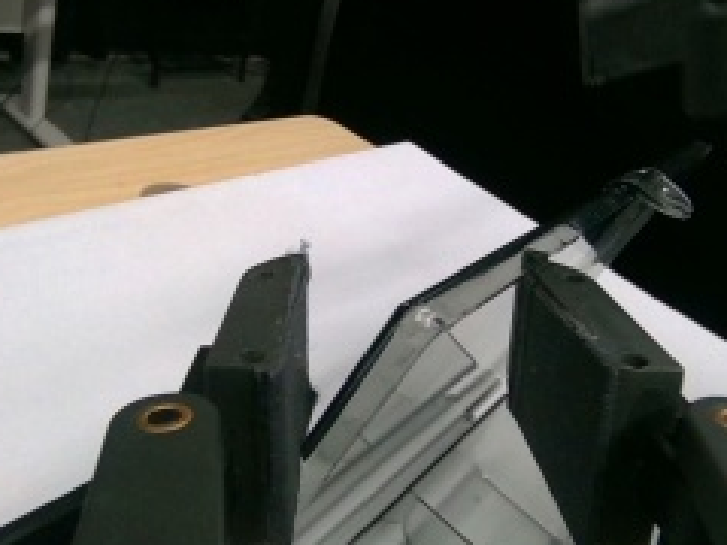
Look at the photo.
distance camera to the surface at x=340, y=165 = 516 millimeters
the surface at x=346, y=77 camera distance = 1358 millimeters
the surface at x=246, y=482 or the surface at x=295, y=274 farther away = the surface at x=295, y=274
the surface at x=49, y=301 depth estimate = 296 millimeters
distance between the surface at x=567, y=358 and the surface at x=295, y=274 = 39 millimeters
